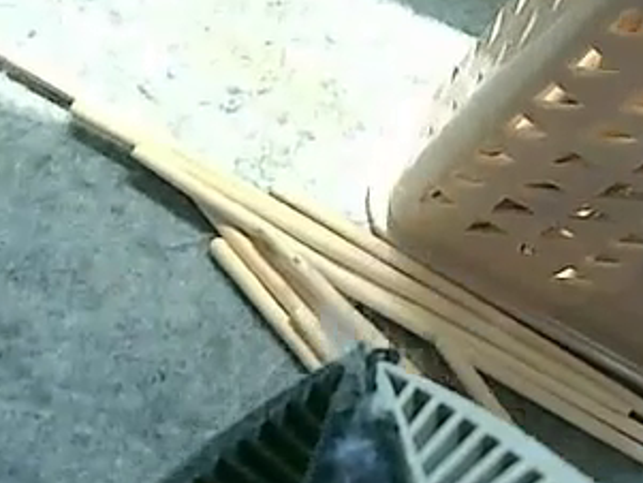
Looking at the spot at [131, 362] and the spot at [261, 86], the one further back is the spot at [261, 86].
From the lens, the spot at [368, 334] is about 11.2 inches away.
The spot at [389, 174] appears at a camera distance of 12.5 inches.
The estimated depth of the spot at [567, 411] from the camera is 11.9 inches.
